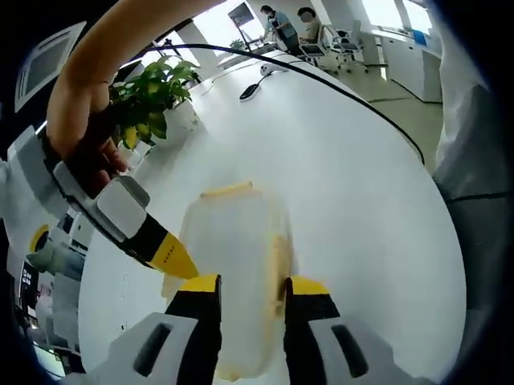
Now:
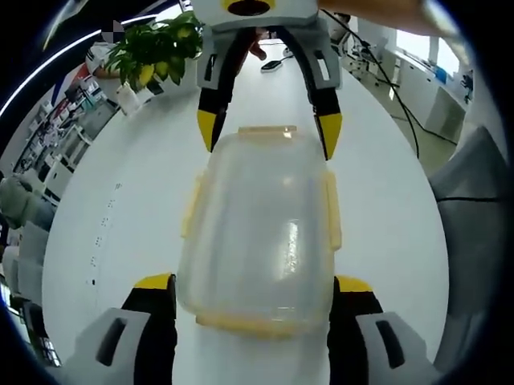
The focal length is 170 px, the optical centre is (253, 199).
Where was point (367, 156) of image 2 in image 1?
[350, 177]
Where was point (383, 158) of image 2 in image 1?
[371, 172]
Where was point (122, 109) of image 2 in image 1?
[125, 165]
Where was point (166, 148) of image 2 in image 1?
[164, 206]
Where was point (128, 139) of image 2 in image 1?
hidden
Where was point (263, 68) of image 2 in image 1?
[241, 98]
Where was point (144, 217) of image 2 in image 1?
[153, 273]
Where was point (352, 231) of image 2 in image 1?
[331, 274]
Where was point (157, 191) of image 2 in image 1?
hidden
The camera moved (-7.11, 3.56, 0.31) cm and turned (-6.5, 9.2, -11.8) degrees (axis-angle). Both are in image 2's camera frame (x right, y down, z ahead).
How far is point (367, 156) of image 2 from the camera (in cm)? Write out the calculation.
Same point in image 1: (350, 177)
Lens distortion: too large to triangulate
Estimated depth ≈ 21.0 cm
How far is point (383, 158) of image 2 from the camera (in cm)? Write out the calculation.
Same point in image 1: (371, 172)
Lens distortion: too large to triangulate
Estimated depth ≈ 20.4 cm
